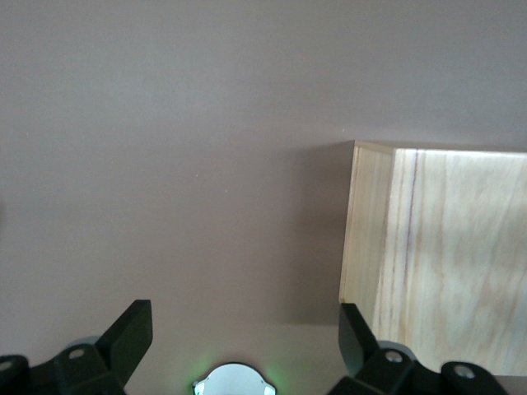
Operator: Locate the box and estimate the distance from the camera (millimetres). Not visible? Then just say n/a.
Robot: (436, 281), 458 millimeters
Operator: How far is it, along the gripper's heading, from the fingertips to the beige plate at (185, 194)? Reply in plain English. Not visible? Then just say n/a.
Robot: n/a
